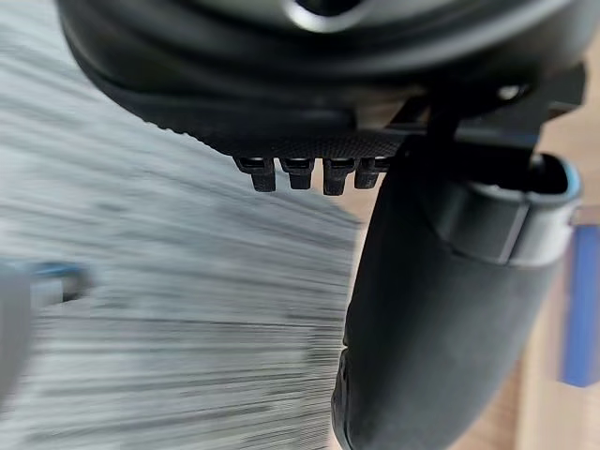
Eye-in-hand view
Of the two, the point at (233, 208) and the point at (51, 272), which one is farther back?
the point at (233, 208)
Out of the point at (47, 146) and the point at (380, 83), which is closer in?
the point at (380, 83)
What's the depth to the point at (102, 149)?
524 mm
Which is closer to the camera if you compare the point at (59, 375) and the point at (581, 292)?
the point at (59, 375)
